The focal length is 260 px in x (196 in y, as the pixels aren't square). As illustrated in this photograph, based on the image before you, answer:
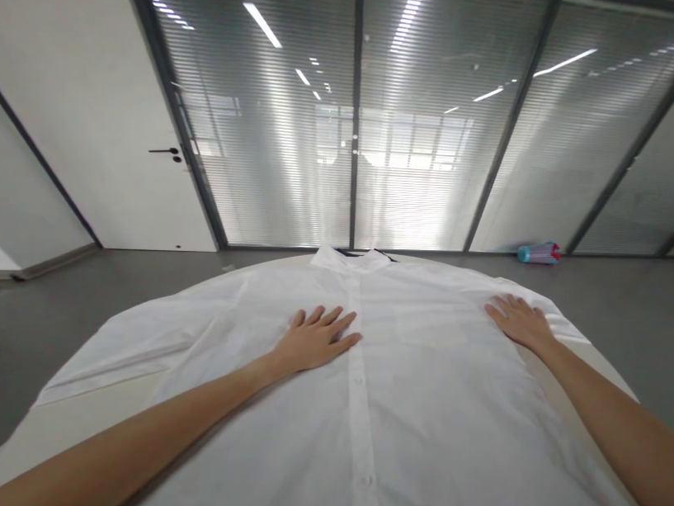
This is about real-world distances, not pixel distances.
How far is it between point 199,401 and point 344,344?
189 millimetres

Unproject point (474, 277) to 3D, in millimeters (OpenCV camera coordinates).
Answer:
(319, 76, 561)

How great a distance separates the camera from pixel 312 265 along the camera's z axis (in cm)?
61.5

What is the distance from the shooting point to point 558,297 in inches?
78.36

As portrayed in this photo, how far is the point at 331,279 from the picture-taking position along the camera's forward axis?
574mm

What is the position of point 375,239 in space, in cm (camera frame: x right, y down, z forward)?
(52.2, -23.6, 342.5)

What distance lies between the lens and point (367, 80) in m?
3.32

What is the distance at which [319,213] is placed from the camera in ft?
18.68

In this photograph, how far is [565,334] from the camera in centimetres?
40.4

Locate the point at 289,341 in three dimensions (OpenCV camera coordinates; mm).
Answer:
(-67, 173, 395)

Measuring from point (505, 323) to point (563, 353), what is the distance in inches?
3.84

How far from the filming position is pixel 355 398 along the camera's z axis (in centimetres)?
30.8

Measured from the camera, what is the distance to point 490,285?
53.7 centimetres

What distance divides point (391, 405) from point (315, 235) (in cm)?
538.0

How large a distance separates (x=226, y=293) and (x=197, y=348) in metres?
0.15

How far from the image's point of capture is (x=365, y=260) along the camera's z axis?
64.1 cm
